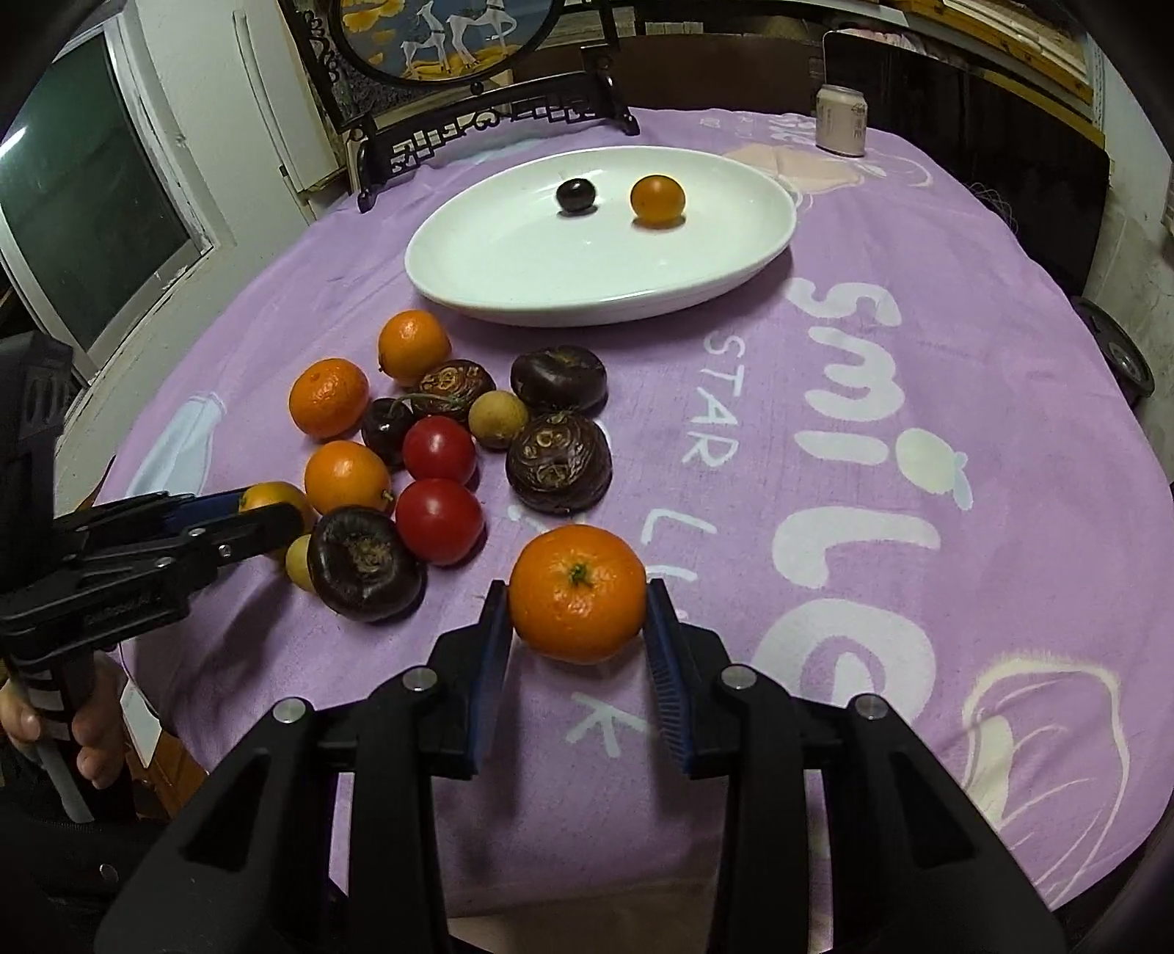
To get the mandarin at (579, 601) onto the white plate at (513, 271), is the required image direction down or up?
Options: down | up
up

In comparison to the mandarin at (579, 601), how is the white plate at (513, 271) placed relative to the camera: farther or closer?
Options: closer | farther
farther

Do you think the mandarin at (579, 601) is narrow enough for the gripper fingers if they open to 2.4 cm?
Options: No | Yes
No

